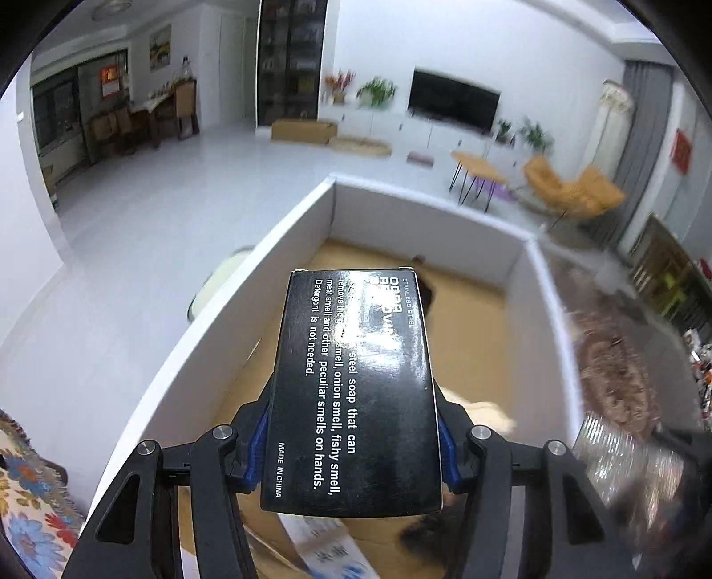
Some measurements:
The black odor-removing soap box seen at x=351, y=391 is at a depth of 0.10 m.
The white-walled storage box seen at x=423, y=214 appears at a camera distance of 0.35 m.
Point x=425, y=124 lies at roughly 2.17 m from the camera.
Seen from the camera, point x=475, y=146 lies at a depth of 2.14 m.
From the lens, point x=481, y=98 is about 1.86 m away.
